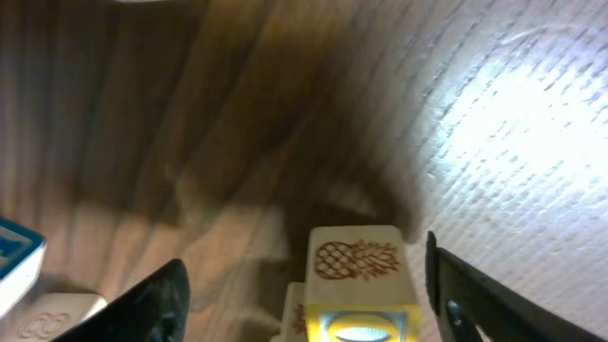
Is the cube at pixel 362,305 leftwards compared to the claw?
No.
